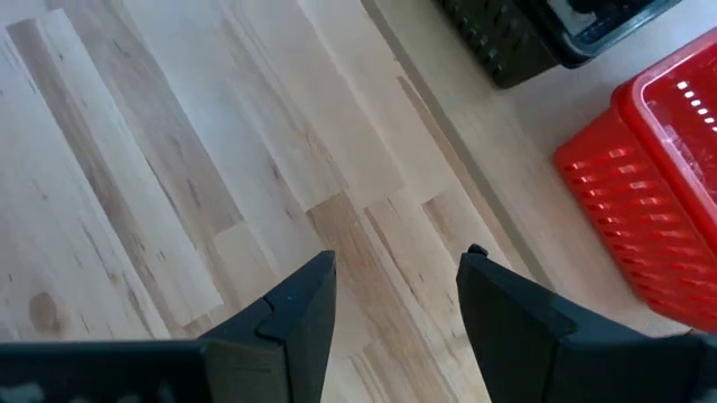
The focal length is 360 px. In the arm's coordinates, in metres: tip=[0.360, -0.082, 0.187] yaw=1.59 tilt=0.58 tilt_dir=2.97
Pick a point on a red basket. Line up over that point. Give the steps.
Red basket: pixel (635, 163)
Spot straight below the gripper: (346, 274)
Offset right in the picture ≈ 0.090 m
Offset up in the picture ≈ 0.037 m
Picture right, in the arm's axes = (cos(yaw), sin(yaw)) = (cos(1.59), sin(1.59)) = (-0.019, 1.000)
Picture up, in the arm's axes = (-sin(yaw), cos(yaw)) = (-1.000, -0.019)
Move = offset right × picture right + offset up × picture up = 0.090 × (-0.019, 1.000) + 0.037 × (-1.000, -0.019) = (-0.039, 0.089) m
Target = tip + move = (0.360, -0.082) + (-0.039, 0.089) = (0.321, 0.007) m
Distance to move = √((-0.039)² + 0.089²) = 0.097 m
Lined up already (within 0.02 m)? 0.097 ≥ 0.02, so no
